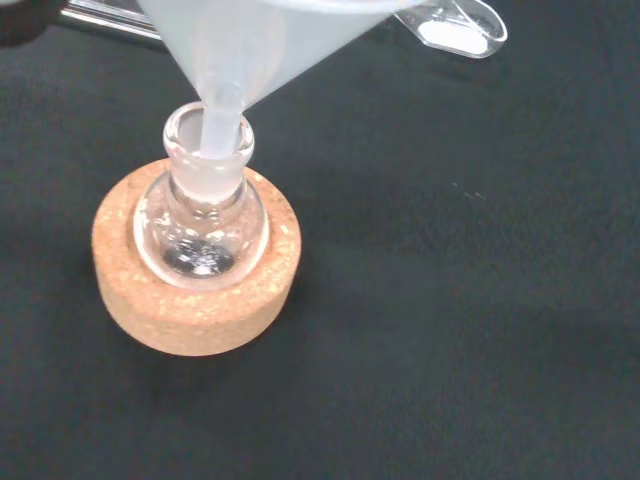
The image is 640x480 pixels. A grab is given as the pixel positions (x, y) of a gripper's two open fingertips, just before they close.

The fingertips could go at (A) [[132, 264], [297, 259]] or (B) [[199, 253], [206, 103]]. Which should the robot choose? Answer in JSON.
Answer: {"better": "B", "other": "misses"}

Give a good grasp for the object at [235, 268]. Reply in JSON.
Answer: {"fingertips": [[128, 158], [283, 176]]}

